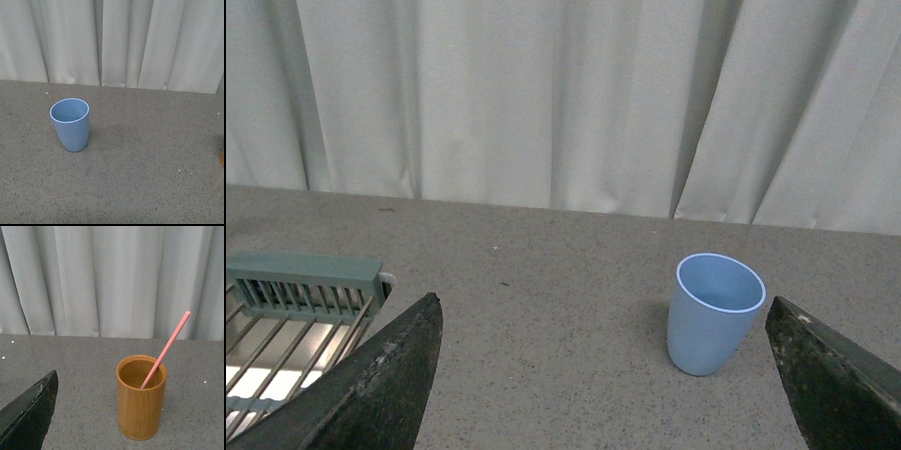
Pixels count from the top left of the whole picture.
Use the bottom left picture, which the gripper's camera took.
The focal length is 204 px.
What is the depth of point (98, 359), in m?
0.545
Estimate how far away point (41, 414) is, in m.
0.082
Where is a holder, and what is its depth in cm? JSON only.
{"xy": [141, 404], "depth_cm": 30.6}
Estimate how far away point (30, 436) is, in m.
0.075
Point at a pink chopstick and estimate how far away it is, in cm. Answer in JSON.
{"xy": [169, 345], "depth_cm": 32.3}
